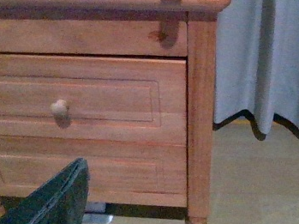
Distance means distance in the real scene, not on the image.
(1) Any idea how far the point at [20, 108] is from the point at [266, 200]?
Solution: Roughly 22.0 inches
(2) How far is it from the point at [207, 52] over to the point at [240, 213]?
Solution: Roughly 17.9 inches
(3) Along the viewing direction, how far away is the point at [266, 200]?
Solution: Roughly 30.4 inches
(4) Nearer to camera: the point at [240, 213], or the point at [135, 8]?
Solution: The point at [135, 8]
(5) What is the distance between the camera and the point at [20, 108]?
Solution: Roughly 21.3 inches
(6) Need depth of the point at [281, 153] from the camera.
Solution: Roughly 34.8 inches
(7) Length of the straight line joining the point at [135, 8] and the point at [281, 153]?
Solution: Roughly 25.3 inches
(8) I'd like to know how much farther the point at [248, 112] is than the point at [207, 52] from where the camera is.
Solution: Roughly 23.7 inches
